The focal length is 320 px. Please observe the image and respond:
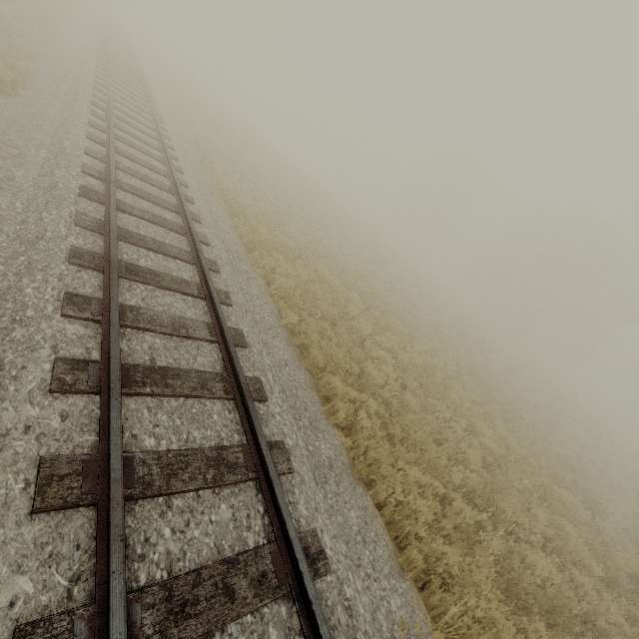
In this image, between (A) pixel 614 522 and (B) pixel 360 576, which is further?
(A) pixel 614 522

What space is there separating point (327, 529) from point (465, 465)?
5.69 meters

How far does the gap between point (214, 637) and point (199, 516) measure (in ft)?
2.84

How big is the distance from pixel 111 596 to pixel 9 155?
23.4 ft

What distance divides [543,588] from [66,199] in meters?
11.4

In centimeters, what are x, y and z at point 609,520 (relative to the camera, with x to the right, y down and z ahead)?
(991, 687, 1091)

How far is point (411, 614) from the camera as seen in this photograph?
3.76 metres

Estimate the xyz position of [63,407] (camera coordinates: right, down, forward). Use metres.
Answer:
(-2.38, 0.82, 2.97)

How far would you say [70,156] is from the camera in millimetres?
6605

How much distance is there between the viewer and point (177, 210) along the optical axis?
7645mm

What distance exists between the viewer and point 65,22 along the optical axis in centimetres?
1811

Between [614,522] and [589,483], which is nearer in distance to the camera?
[614,522]

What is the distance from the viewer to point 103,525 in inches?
96.5

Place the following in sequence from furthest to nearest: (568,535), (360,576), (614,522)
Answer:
(614,522)
(568,535)
(360,576)

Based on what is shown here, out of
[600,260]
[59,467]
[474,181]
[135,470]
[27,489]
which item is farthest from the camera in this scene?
[474,181]

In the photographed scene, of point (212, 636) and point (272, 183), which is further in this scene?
point (272, 183)

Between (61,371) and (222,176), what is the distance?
484 inches

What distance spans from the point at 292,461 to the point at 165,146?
10.7 metres

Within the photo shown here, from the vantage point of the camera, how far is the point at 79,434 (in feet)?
9.48

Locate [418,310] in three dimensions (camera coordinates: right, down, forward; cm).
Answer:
(583, -56, 1877)

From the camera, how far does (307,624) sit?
9.16ft
